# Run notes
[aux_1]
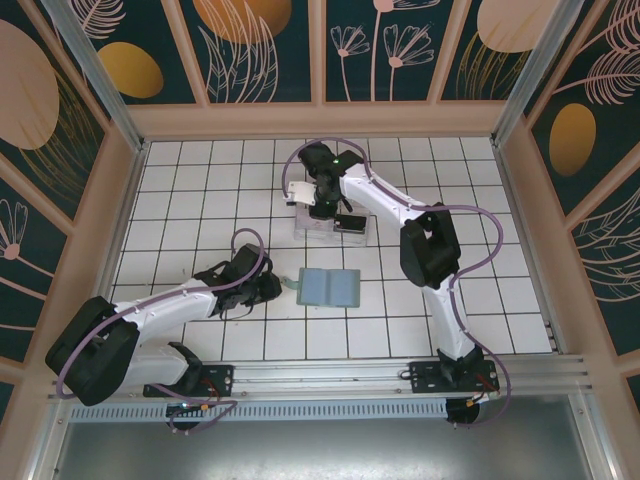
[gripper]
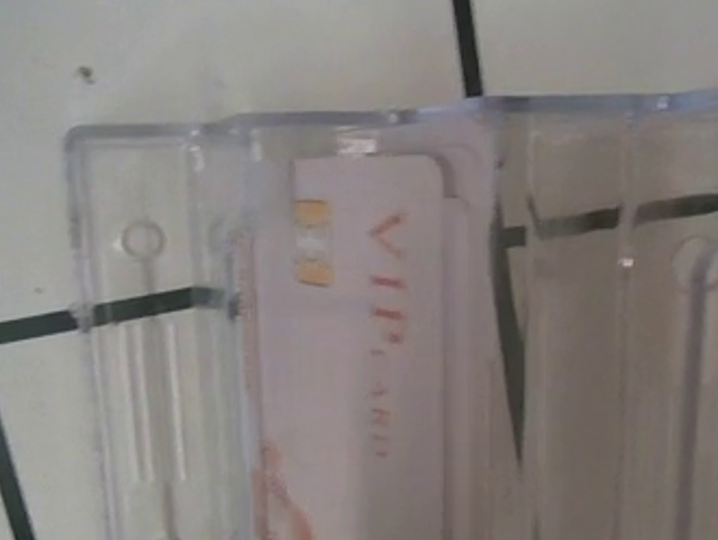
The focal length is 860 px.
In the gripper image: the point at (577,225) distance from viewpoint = 171 mm.
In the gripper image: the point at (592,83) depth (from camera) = 170 mm.
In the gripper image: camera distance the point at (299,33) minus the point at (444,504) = 71 mm.
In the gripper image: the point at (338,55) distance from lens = 162 mm.
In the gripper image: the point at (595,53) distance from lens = 169 mm.
